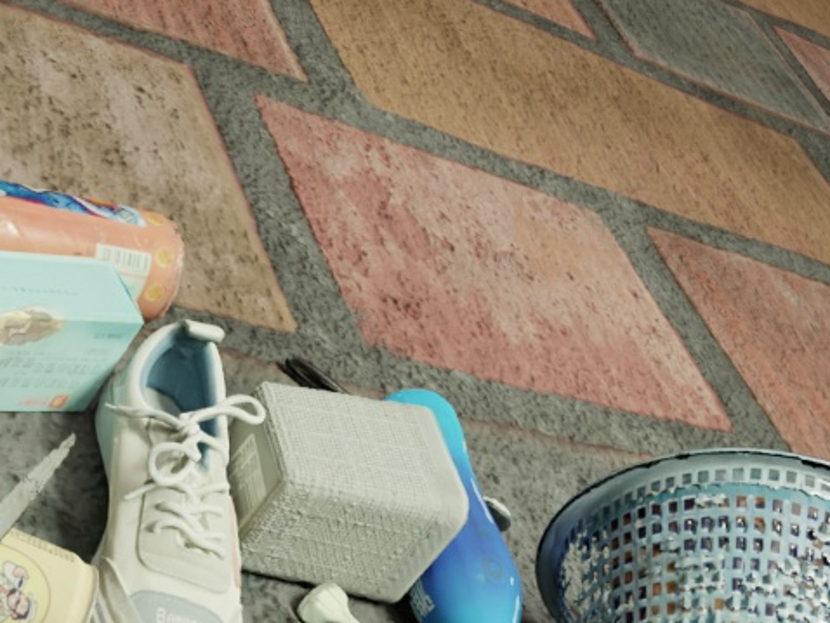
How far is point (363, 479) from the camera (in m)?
0.85
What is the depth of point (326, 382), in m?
1.02
